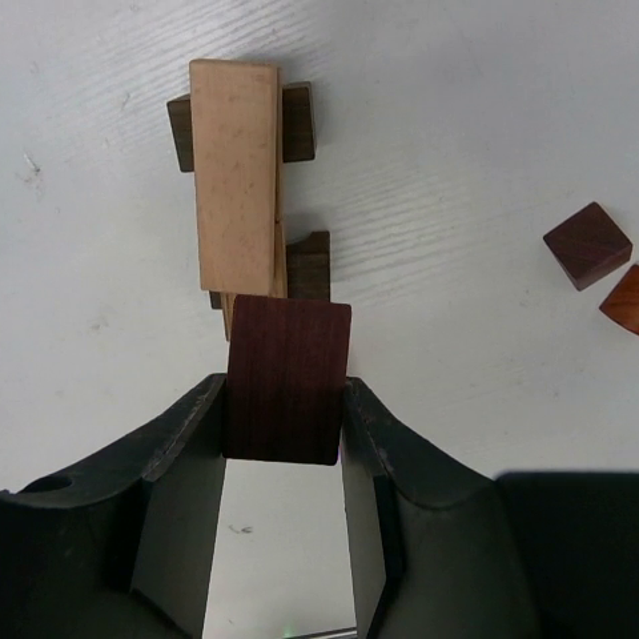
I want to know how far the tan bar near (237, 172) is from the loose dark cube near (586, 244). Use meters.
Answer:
Measured in 3D, the distance from the tan bar near (237, 172) to the loose dark cube near (586, 244) is 0.175 meters.
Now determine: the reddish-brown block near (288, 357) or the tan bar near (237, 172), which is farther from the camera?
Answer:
Of the reddish-brown block near (288, 357) and the tan bar near (237, 172), the one farther from the camera is the tan bar.
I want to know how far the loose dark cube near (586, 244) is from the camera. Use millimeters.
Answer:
From the lens, the loose dark cube near (586, 244) is about 255 millimeters away.
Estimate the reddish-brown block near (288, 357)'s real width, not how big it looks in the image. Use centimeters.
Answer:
The real width of the reddish-brown block near (288, 357) is roughly 3.1 centimeters.
